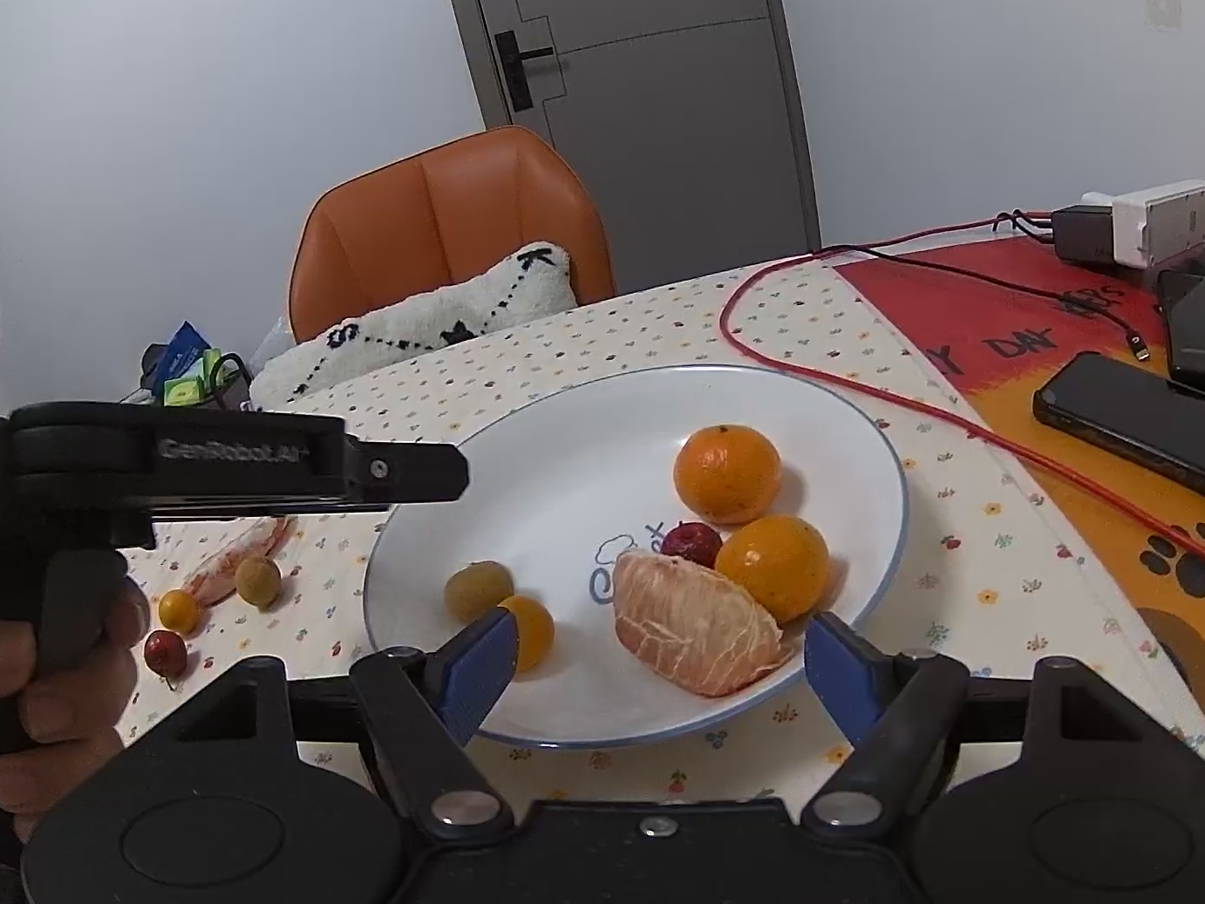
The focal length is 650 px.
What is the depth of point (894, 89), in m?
1.13
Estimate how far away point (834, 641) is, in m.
0.11
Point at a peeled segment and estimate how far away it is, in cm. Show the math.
Pixel: (685, 620)
Edge pixels: (667, 679), (721, 575)
Span in the image = √((721 - 667)² + (679 - 575)²) = 117 px
Actual span ≈ 3.7 cm
Distance = focal length × actual span / span in the image = 650 × 3.7 / 117 = 20.6 cm
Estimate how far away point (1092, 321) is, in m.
0.36
